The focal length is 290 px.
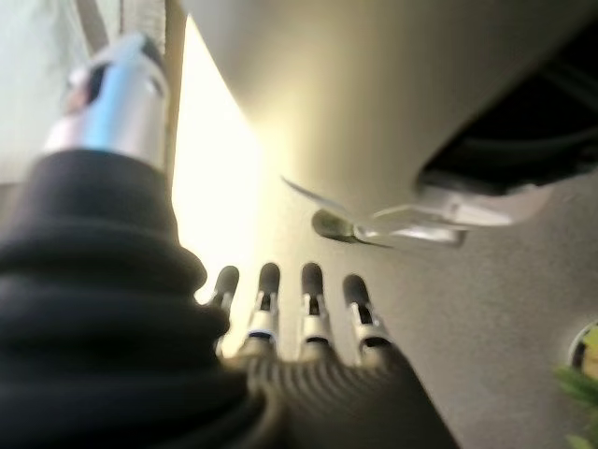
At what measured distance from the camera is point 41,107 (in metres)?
0.337

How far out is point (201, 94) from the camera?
2.061 ft

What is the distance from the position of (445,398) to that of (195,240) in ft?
1.851

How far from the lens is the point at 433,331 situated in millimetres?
560

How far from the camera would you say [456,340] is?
0.551 meters

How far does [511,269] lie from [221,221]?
548 mm

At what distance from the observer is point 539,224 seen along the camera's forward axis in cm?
53.0

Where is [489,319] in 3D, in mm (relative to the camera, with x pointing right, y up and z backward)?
(371, -206, -539)

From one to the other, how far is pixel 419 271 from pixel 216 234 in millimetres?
410

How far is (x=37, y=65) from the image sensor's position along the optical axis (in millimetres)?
327

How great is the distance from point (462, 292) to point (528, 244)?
0.138m

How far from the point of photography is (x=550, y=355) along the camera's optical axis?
0.516m

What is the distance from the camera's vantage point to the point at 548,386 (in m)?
0.518

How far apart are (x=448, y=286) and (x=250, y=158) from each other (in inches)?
17.98

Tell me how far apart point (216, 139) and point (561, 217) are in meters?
0.651

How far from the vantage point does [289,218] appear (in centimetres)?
61.0

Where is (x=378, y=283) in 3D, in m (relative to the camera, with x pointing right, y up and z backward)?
(0.191, -0.155, -0.579)

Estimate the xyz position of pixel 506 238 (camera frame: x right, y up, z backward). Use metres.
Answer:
(0.402, -0.062, -0.540)
